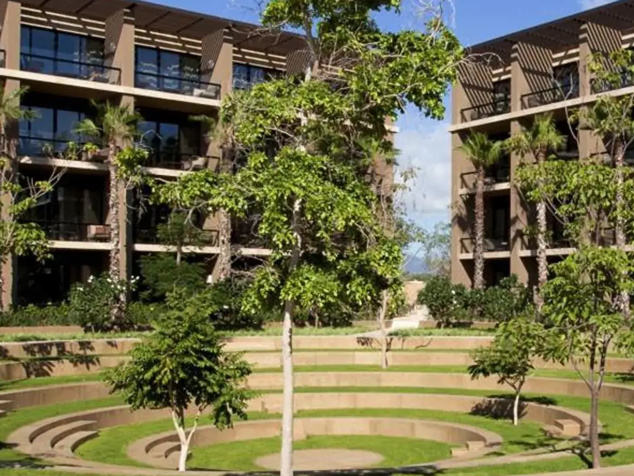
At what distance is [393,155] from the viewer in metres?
12.5

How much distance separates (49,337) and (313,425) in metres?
15.5

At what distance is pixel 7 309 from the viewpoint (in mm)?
39157

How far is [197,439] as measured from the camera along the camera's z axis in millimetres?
22112

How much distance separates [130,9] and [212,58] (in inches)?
222

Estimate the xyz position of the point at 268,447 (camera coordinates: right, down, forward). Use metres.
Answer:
(-1.05, 4.78, 21.62)

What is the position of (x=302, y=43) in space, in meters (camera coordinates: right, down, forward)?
(-0.30, -4.40, 20.64)

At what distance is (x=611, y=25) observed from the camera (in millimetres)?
45919

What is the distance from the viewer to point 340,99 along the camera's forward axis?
12053 millimetres

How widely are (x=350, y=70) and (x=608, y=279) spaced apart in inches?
198

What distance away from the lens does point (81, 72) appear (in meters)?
45.8

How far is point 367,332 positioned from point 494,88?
2393 centimetres

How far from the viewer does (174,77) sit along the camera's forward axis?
48.6 metres

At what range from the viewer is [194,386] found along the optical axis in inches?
679

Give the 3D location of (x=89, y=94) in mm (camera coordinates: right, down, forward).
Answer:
(-10814, -6961, 45109)

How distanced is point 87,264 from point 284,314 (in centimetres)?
3447

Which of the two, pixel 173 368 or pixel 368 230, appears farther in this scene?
pixel 173 368

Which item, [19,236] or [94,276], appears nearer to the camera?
[19,236]

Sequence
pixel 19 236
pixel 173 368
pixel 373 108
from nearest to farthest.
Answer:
pixel 373 108 → pixel 173 368 → pixel 19 236

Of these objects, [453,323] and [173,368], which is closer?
[173,368]

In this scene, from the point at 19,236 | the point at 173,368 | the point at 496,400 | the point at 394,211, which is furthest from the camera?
the point at 394,211

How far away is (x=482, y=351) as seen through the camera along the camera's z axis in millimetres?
24126

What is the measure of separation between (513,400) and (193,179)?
14947 millimetres
